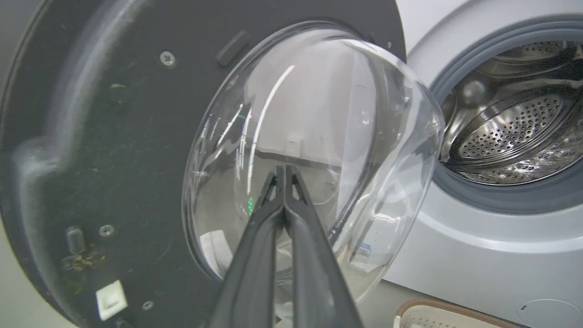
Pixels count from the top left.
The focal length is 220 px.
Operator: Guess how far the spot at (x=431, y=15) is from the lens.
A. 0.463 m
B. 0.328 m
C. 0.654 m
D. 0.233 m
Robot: B
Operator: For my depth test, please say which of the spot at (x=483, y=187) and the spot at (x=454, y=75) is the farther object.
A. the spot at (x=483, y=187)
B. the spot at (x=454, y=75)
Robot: A
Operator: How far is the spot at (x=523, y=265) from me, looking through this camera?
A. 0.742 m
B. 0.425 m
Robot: B
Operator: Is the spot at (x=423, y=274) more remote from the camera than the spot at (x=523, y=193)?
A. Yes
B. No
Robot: A
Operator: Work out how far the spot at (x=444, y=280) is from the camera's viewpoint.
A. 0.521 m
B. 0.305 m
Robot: A
